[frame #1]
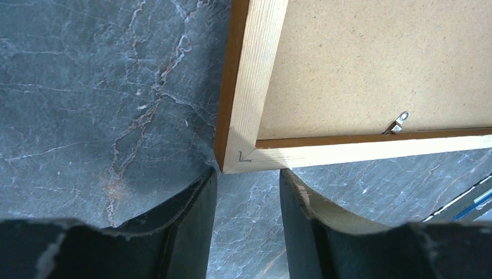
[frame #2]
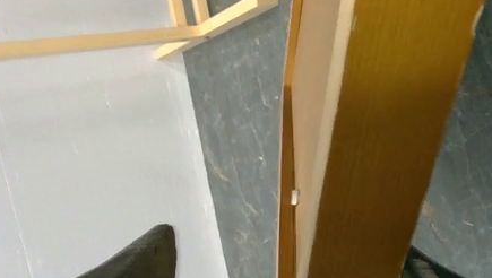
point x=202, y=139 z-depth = 0.651 m.
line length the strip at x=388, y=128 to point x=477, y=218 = 0.261 m.
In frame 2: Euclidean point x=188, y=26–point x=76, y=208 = 0.267 m.
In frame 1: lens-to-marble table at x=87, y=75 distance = 0.098 m.
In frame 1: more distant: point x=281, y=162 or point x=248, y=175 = Point x=248, y=175.
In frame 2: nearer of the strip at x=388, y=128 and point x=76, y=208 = The strip at x=388, y=128.
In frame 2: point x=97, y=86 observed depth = 0.637 m.
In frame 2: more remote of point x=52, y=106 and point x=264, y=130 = Point x=52, y=106.
